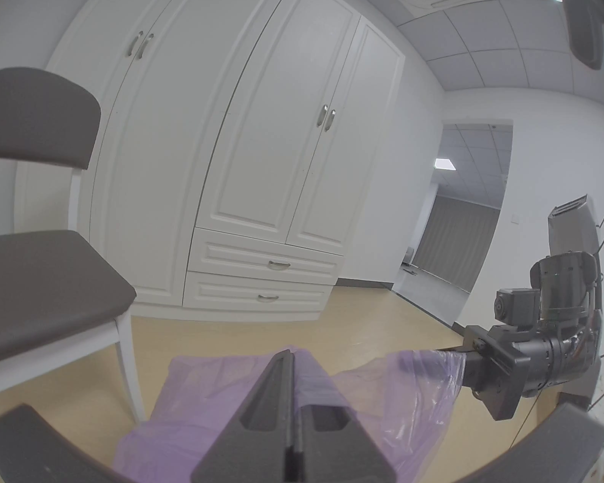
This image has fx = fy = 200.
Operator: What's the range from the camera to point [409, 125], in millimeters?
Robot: around 1835 mm
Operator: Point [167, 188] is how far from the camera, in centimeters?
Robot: around 59.5 cm
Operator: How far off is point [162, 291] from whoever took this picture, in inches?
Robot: around 26.9 in
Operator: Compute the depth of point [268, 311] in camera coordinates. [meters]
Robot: around 0.983 m
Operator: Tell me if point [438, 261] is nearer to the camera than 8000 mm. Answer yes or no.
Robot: yes
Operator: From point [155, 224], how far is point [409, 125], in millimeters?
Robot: around 2427 mm
